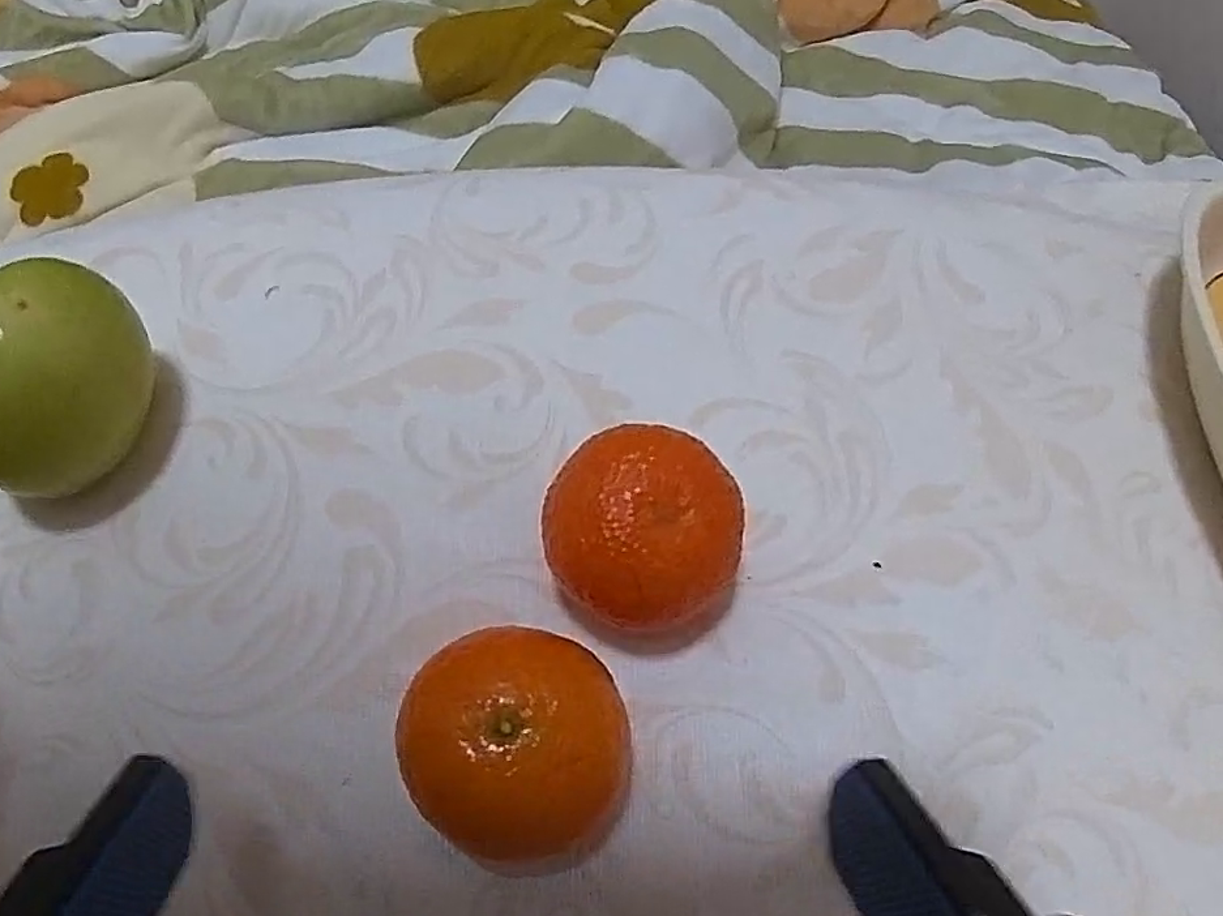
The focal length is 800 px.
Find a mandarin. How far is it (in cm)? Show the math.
Pixel: (644, 512)
Edge pixels: (642, 424), (642, 632)
Span in the image = 632 − 424 = 208 px
Physical span ≈ 3.5 cm
Distance from the camera = focal length × physical span ÷ span in the image = 800 × 3.5 ÷ 208 = 13.5 cm
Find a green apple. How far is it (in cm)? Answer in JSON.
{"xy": [42, 359], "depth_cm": 14.2}
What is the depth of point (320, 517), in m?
0.166
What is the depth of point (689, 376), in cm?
17.6
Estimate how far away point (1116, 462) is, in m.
0.157
